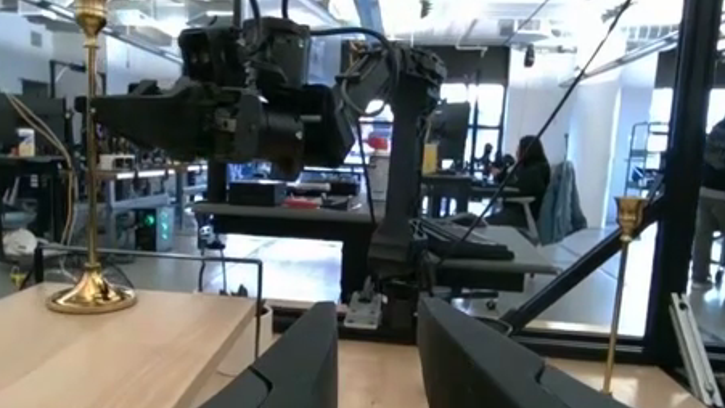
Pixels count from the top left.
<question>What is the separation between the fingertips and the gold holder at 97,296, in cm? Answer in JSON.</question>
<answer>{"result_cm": 34.6}</answer>
